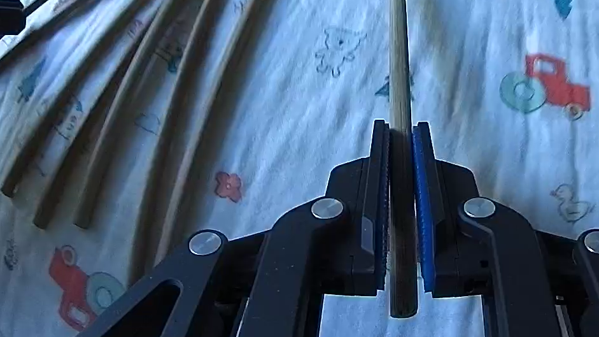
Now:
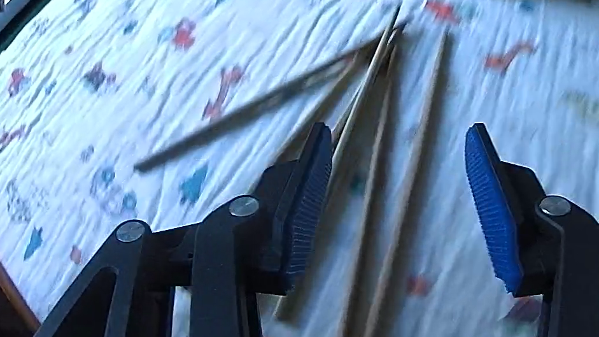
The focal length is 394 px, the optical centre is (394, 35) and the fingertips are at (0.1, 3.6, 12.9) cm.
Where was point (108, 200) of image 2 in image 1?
out of view
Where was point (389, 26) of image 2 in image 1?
out of view
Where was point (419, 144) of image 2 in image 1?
[248, 9]
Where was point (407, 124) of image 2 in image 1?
out of view
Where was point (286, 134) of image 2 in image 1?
[115, 15]
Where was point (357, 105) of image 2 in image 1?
out of view
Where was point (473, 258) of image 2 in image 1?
[303, 148]
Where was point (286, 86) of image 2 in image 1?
out of view
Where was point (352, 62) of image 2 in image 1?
out of view
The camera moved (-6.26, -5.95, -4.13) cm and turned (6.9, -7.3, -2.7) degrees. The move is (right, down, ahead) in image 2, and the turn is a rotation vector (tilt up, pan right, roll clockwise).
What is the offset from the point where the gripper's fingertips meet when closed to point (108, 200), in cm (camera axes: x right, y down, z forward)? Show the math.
In image 1: out of view, so can't triangulate
Estimated depth ≈ 19.9 cm
Right of the camera ≈ -19.7 cm
Down from the camera ≈ 11.3 cm
From the fingertips = (right, down, depth) - fingertips = (-19.7, 11.3, 19.9) - (0.1, 3.6, 12.9) = (-19.8, 7.7, 7.0) cm
Would closing now pinch that exact spot? no
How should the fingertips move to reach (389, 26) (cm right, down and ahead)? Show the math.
In image 1: out of view, so can't triangulate
Estimated depth ≈ 29.2 cm
Right of the camera = (x - centre x) × depth / focal length = (389 - 394) × 29.2 / 394 = -0.4 cm
Down from the camera = (y - centre y) × depth / focal length = (26 - 35) × 29.2 / 394 = -0.7 cm
From the fingertips = (right, down, depth) - fingertips = (-0.4, -0.7, 29.2) - (0.1, 3.6, 12.9) = (-0.5, -4.3, 16.3) cm
Would closing now pinch that exact spot? no
